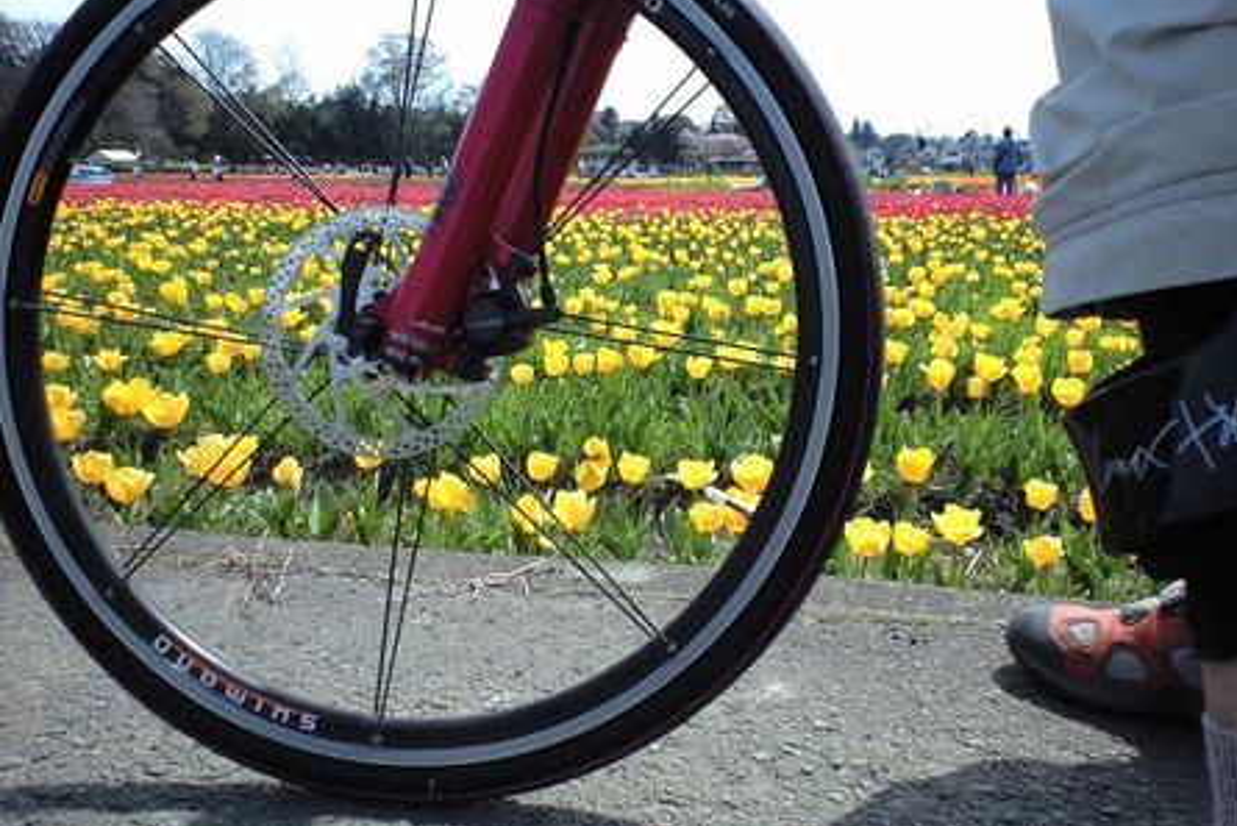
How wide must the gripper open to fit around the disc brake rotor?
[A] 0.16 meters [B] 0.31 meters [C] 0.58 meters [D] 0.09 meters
[A]
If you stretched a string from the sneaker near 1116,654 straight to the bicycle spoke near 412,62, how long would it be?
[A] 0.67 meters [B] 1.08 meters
[A]
